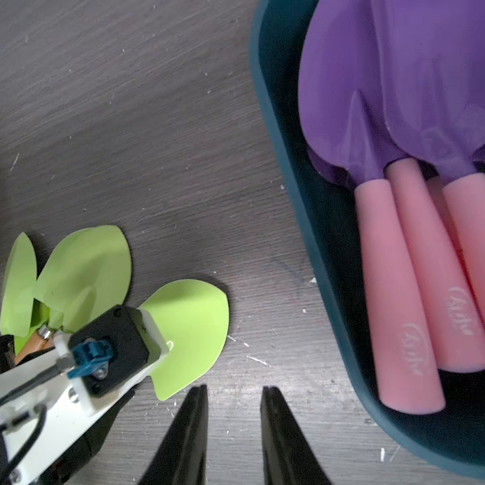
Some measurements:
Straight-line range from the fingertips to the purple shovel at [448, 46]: 0.18 meters.
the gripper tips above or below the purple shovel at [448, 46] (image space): Below.
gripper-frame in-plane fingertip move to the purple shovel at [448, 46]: Right 0.10 meters, then up 0.11 meters.
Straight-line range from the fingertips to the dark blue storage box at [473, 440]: 0.11 meters.
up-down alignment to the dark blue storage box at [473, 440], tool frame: Down 0.04 meters.
